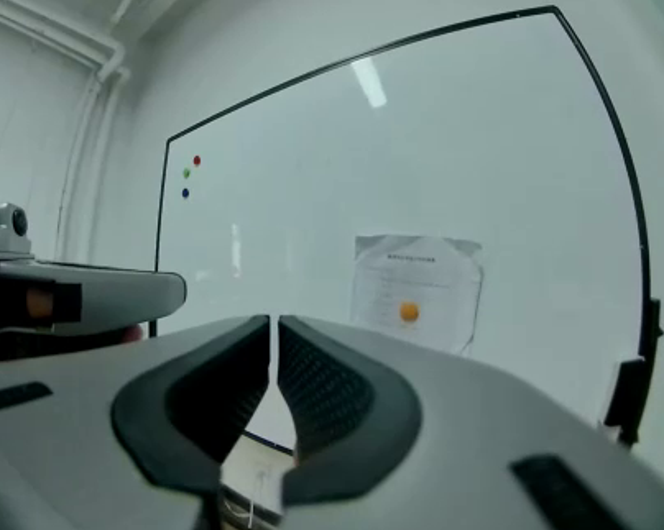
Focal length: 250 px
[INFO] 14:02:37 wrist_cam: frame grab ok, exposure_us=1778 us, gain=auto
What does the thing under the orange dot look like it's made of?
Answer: Looks like paper.
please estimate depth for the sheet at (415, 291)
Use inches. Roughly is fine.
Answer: 17 in
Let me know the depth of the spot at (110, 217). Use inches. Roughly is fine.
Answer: 52 in
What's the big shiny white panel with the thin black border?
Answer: It's a whiteboard.
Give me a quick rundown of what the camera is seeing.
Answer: The gripper's two dark-lined jaws are in the foreground, facing a big whiteboard on a pale wall. The board has a sheet of paper and a few colored round magnets on it. White pipes run up the wall on the left, and part of another grey device pokes in from that side.
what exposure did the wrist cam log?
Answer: 1778 us
